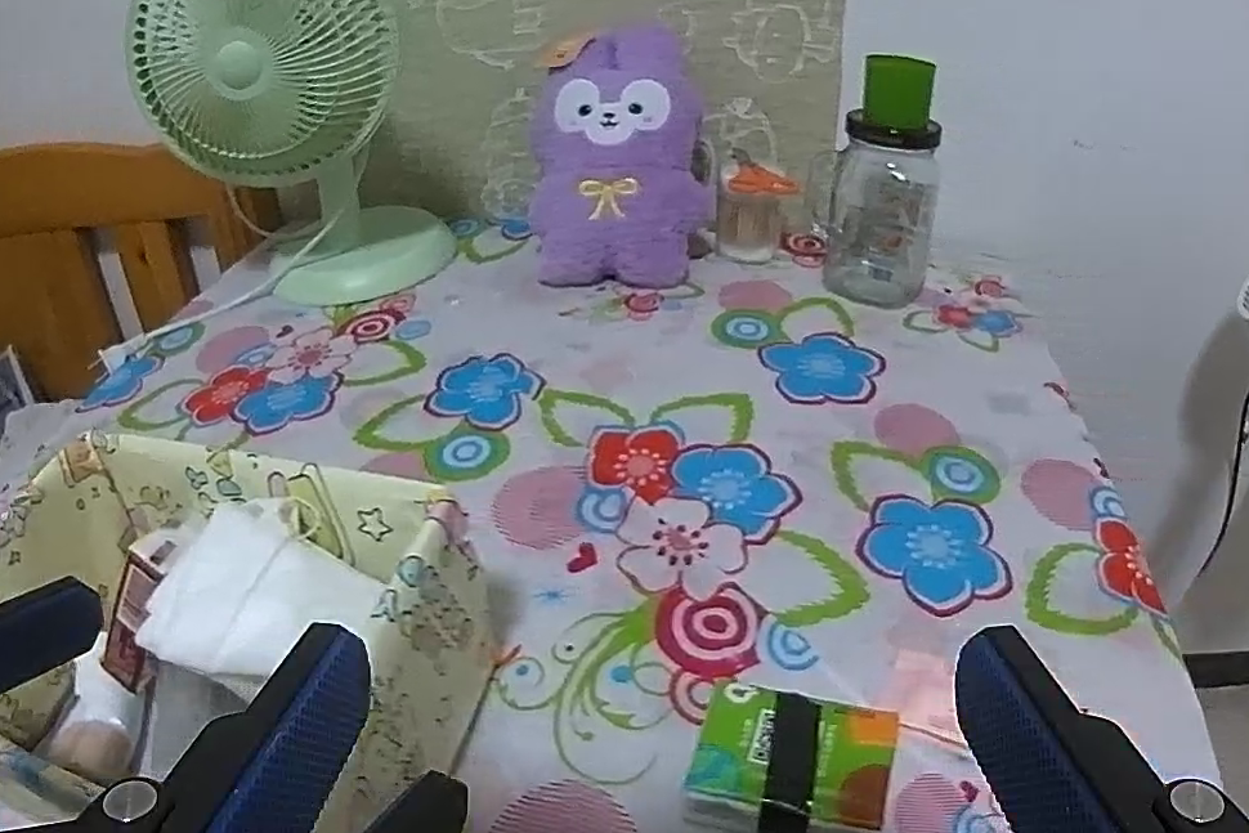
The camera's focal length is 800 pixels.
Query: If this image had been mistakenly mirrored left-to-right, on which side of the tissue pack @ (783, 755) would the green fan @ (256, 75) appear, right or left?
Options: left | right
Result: right
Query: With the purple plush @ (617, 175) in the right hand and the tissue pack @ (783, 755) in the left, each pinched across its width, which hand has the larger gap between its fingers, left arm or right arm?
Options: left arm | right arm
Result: right arm
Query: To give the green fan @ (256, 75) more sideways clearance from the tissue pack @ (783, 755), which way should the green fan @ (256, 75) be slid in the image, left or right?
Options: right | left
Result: left
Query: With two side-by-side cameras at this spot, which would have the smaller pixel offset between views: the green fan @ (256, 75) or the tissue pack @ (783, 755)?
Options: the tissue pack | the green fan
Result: the green fan
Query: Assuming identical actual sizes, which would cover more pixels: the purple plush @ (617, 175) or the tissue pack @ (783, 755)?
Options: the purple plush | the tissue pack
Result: the tissue pack
